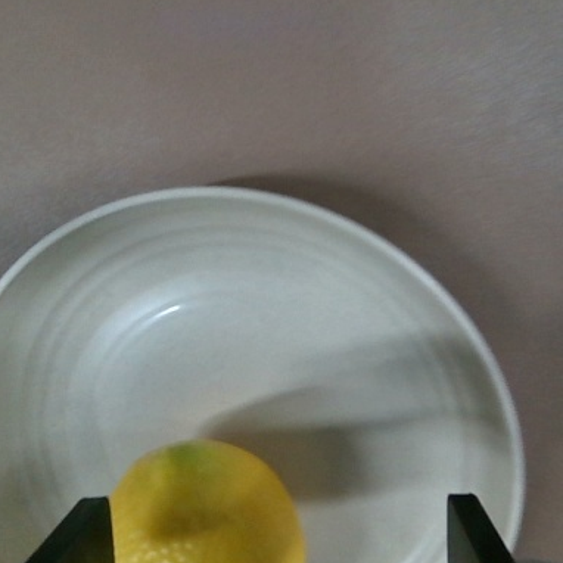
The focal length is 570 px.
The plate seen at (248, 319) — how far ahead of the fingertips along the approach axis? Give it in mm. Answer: 34 mm
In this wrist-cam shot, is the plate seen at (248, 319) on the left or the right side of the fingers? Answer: Left
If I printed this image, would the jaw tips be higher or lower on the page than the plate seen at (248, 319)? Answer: Lower
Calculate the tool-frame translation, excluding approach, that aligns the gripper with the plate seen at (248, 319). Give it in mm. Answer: Left by 13 mm / up by 48 mm
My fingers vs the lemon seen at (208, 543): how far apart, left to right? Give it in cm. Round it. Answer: Left by 2 cm
